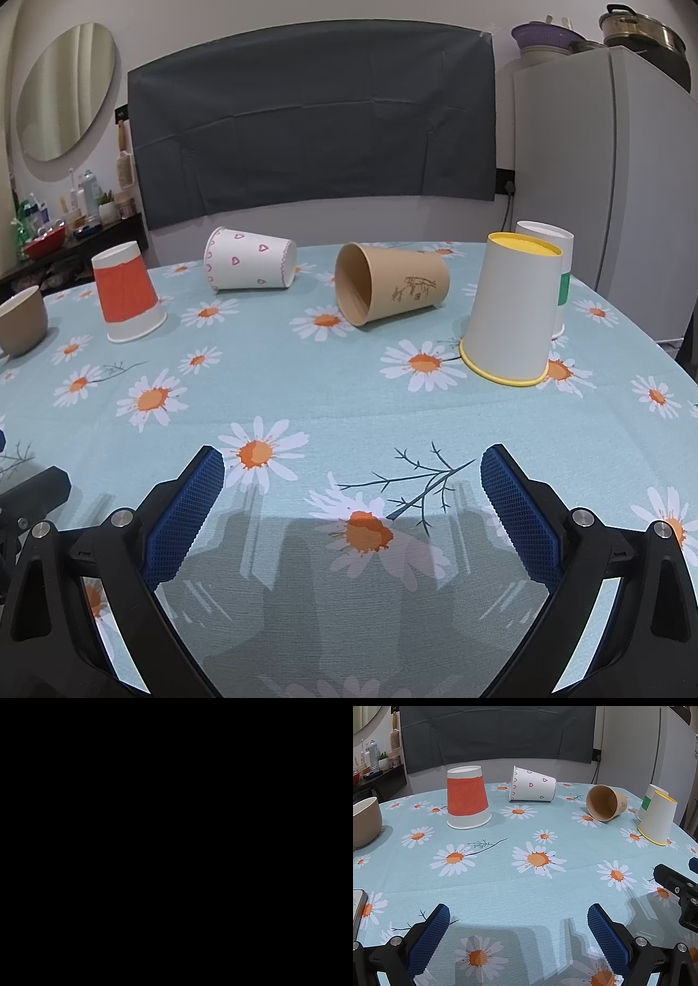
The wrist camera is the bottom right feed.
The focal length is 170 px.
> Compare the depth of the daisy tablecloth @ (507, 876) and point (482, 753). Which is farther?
Point (482, 753)
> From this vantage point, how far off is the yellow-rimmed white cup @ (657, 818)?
About 250 mm
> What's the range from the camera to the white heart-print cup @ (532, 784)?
About 323 mm
